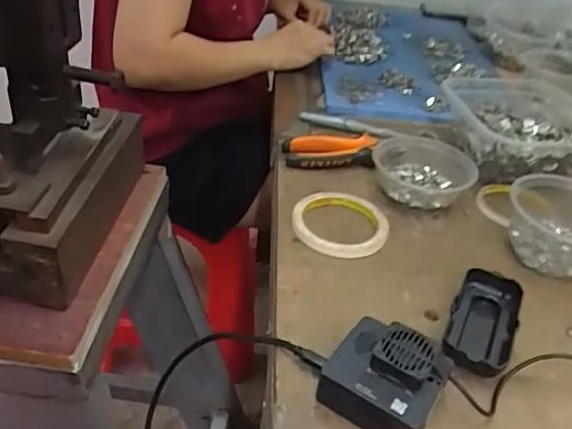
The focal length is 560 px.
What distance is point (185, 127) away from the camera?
0.924 m

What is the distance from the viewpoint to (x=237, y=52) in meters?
0.781

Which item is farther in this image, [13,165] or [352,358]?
[13,165]

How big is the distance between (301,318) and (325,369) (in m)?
0.079

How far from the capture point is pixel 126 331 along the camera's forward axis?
115.9cm

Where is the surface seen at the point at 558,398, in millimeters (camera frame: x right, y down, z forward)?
(215, 145, 440)

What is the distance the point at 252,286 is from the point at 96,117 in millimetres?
922

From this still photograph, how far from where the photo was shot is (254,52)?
2.631 ft

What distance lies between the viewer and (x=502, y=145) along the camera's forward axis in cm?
63.2

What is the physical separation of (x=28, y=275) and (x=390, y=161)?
1.324 ft

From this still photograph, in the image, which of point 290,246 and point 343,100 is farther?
point 343,100

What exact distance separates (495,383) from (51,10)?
455 millimetres

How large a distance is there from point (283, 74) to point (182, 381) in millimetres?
527

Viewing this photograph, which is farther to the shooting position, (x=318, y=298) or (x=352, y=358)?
(x=318, y=298)

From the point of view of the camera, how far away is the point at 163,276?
2.417ft

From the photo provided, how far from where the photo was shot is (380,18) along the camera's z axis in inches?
42.91

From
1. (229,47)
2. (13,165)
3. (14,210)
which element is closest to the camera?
(14,210)

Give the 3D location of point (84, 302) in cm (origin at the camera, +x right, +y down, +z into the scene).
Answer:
(-17.7, 7.8, 49.5)

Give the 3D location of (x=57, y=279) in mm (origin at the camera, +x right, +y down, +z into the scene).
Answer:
(-194, 55, 477)

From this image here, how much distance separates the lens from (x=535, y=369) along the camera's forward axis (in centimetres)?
45.0

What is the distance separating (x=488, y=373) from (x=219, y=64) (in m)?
0.533

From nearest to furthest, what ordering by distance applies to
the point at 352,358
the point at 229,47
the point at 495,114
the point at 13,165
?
the point at 352,358, the point at 13,165, the point at 495,114, the point at 229,47

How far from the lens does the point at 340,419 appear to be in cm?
40.5
